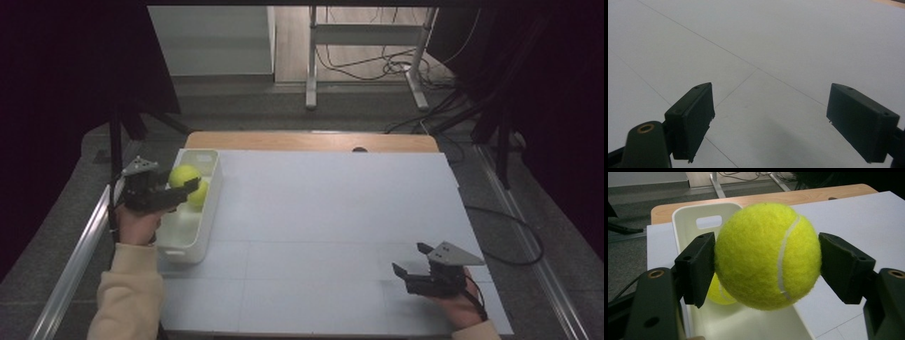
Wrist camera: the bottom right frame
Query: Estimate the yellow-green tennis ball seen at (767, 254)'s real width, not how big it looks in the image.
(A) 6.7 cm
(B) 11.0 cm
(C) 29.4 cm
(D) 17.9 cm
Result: A
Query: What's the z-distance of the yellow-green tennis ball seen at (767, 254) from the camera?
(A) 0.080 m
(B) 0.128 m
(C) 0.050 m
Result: A
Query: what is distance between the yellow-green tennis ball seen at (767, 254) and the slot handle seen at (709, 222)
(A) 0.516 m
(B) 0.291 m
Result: B
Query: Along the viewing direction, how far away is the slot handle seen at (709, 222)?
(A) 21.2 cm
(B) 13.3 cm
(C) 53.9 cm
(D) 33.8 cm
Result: D
